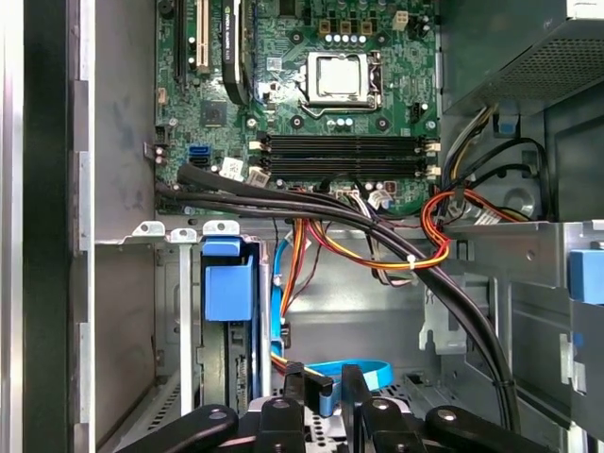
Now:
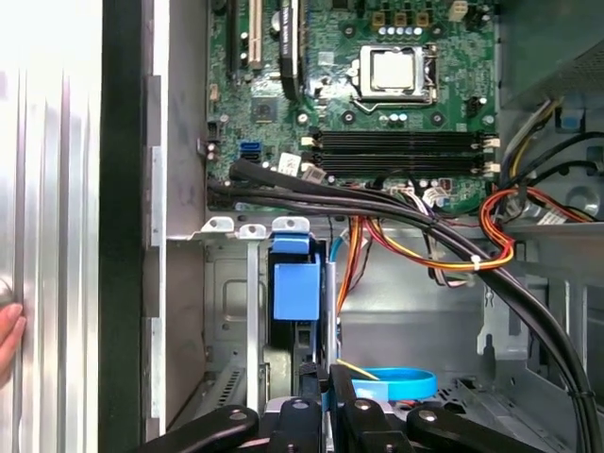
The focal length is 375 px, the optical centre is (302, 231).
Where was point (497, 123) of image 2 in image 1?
[439, 128]
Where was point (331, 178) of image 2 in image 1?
[279, 182]
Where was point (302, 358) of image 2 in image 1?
[235, 358]
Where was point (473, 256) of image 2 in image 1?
[409, 255]
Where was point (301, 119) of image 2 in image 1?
[250, 123]
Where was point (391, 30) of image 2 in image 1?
[337, 38]
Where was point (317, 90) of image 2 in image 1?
[265, 95]
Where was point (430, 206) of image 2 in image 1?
[375, 208]
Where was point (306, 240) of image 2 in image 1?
[236, 242]
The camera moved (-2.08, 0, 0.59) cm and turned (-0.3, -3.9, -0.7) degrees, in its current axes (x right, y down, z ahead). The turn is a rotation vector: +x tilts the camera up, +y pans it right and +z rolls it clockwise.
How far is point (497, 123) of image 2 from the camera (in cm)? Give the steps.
Match in image 1: (439, 128)
Lens distortion: small
Without the rotation = (439, 128) rotated by (0.3, 3.9, 0.7) degrees = (470, 125)
Shift in x = 470 − 497 = -27 px
Pixels from centre = 470 − 302 = 168 px
Depth = (focal length × move right − pixels from centre × move ahead) ÷ shift = (375 × (-2.08) − 168 × 0.59) ÷ (-27) = (-780 − 99.12) ÷ (-27) = -879.12 ÷ (-27) = 32.6 cm
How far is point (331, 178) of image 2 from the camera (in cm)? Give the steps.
Match in image 1: (279, 182)
Lens distortion: small
Without the rotation = (279, 182) rotated by (0.3, 3.9, 0.7) degrees = (305, 180)
Shift in x = 305 − 331 = -26 px
Pixels from centre = 305 − 302 = 3 px
Depth = (focal length × move right − pixels from centre × move ahead) ÷ shift = (375 × (-2.08) − 3 × 0.59) ÷ (-26) = (-780 − 1.77) ÷ (-26) = -781.77 ÷ (-26) = 30.1 cm
